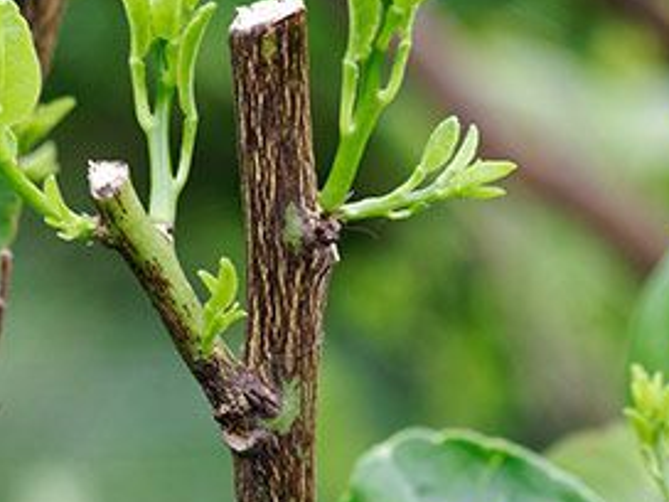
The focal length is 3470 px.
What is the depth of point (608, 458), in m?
0.549
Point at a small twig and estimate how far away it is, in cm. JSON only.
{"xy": [180, 308], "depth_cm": 38.4}
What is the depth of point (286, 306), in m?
0.391
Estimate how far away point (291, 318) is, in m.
0.392
